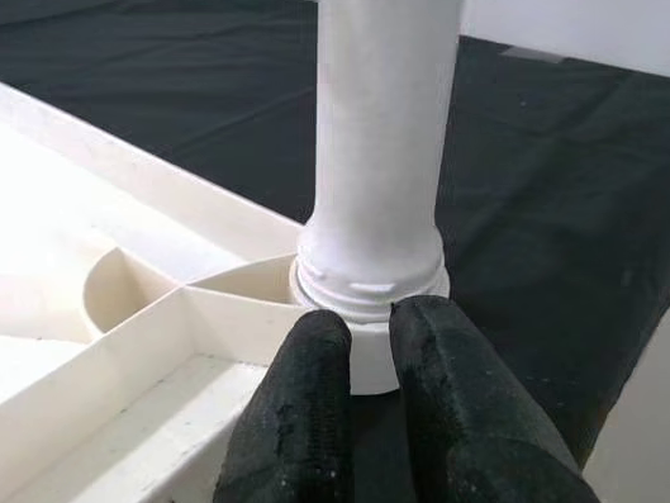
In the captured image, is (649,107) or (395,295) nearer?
(395,295)

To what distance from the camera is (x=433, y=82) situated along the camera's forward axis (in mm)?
154

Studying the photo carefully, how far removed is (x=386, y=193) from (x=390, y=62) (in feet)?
0.14

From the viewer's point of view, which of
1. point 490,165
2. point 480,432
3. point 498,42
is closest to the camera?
point 480,432

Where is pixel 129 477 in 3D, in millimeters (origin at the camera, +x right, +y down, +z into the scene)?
(-70, 77, 174)

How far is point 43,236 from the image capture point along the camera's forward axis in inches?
11.16

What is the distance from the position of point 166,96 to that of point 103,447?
366 mm

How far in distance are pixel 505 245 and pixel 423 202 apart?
139mm

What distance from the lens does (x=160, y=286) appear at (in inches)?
8.80

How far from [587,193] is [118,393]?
310mm

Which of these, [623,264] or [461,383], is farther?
[623,264]

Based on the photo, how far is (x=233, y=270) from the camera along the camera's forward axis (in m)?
0.21

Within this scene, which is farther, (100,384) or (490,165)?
(490,165)

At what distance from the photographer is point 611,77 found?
0.52m

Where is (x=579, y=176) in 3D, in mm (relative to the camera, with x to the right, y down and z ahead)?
(174, -53, 364)

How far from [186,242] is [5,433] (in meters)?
0.13

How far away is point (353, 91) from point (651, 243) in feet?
0.79

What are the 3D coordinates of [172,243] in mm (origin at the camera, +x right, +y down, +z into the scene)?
(-86, -4, 274)

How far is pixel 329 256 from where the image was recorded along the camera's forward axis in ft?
0.60

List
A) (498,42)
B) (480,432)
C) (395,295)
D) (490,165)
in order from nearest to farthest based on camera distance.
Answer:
(480,432)
(395,295)
(490,165)
(498,42)

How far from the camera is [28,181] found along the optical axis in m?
0.33

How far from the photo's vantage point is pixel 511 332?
0.24 m

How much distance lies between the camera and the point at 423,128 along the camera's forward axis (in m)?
0.16
